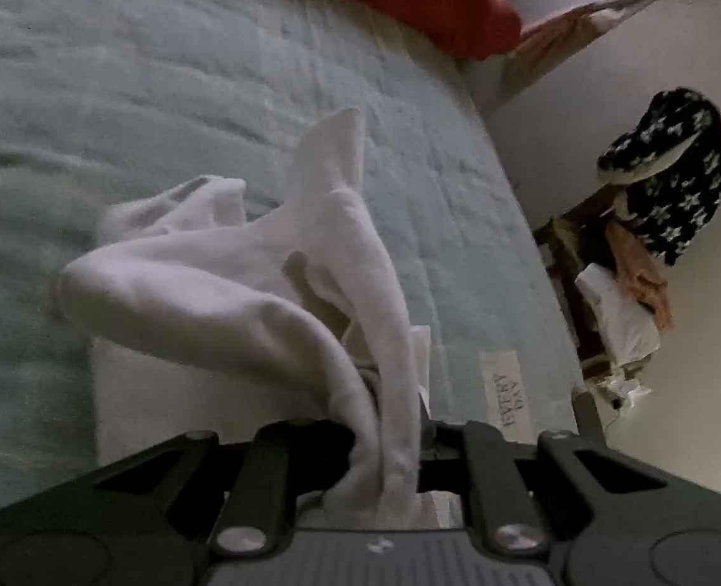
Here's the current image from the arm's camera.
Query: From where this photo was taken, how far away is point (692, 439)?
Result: 1.142 m
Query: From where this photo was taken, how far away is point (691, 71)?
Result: 1.174 m
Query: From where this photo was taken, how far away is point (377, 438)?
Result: 0.093 m
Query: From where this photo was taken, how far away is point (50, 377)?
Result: 0.189 m
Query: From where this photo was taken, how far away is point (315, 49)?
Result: 0.480 m
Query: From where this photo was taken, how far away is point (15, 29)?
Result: 0.234 m
